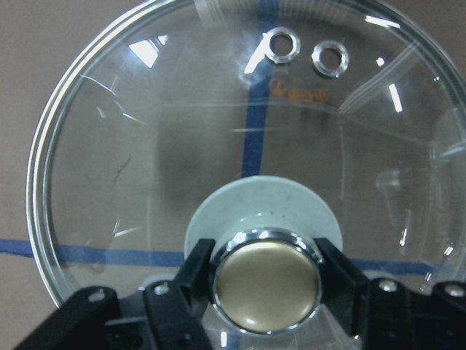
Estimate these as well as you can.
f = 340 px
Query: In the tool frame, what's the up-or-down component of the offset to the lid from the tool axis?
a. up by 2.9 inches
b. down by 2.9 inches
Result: a
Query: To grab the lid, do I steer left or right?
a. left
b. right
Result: a
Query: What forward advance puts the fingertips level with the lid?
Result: 1.1 inches
